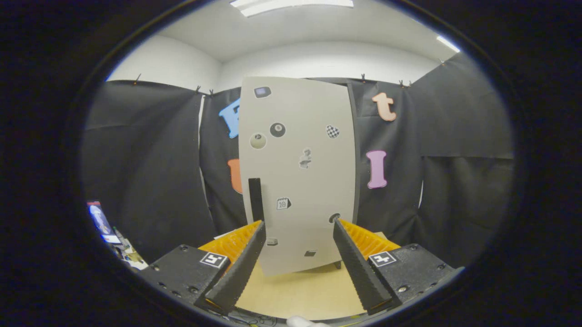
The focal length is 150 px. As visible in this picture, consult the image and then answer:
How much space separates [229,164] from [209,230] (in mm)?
747

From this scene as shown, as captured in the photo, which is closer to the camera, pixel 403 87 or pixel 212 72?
pixel 403 87

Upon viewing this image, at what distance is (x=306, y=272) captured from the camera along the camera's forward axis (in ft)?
1.86

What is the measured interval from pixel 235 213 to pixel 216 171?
43.1cm

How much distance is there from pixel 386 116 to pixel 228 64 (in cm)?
178.3

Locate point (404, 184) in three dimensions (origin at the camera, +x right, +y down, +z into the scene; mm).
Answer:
(838, 172, 883)

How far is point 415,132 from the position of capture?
0.82 m

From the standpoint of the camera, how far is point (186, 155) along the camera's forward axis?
964mm

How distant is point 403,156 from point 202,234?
1.82m

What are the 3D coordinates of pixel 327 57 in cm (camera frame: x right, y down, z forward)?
(30.4, -116.0, 97.6)

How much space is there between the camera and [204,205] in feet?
3.46

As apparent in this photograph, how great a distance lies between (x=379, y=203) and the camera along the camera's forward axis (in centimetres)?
93.4

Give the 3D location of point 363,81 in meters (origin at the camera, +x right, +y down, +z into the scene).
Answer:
(0.562, -0.788, 0.916)

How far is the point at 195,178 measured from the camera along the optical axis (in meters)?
1.02

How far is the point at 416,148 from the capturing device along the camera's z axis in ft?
2.75

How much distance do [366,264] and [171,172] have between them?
126.2 cm

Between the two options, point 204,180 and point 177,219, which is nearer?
point 177,219

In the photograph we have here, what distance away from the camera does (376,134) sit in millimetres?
927

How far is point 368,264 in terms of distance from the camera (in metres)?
0.06
